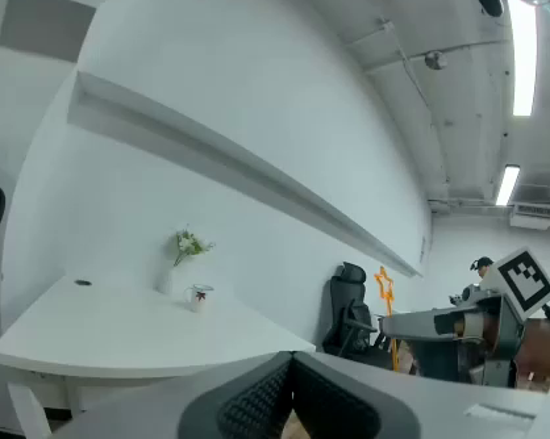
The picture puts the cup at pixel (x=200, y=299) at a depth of 65 centimeters.
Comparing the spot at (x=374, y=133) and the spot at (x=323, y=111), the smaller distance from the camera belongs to the spot at (x=323, y=111).
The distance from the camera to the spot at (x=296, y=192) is 131 centimeters.
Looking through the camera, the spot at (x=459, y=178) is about 290 centimeters away.
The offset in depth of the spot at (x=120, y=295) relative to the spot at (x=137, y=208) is -17 centimeters.
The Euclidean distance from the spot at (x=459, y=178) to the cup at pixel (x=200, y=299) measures 449 centimeters.
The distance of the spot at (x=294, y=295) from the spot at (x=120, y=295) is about 105 centimeters.
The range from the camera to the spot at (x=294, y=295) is 133 centimeters.
